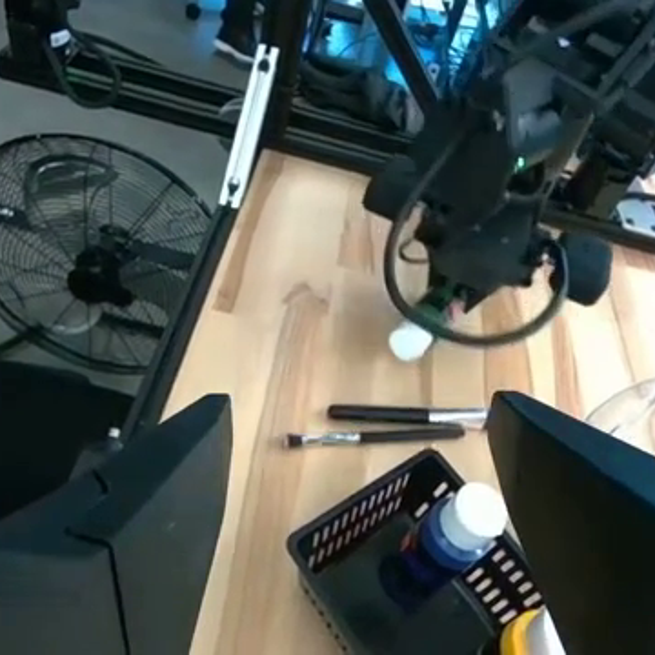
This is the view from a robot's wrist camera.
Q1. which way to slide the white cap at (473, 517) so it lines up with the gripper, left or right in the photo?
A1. left

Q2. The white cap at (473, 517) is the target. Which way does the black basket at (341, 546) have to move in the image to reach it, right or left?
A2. right

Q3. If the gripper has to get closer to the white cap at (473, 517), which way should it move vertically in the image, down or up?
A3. down

